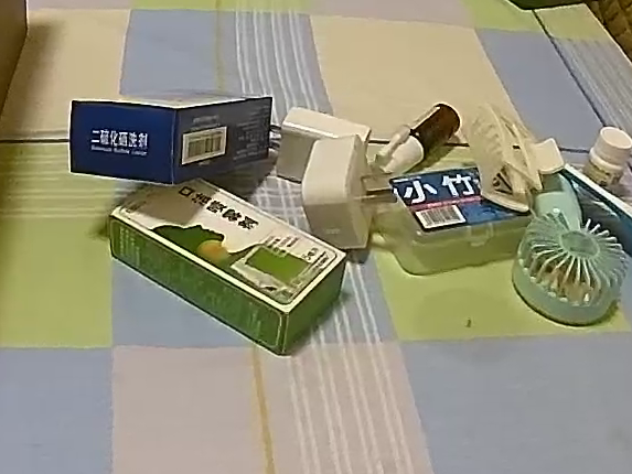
If a gripper meant to grasp the leftmost of the toothpaste tube or the white plug adapter in the image slipped onto the other one, which did it end up grasping?
A. the white plug adapter
B. the toothpaste tube
B
Suppose the white plug adapter stays put and the toothpaste tube is blown away from it. Would the toothpaste tube drift to the right in the photo?
A. yes
B. no
A
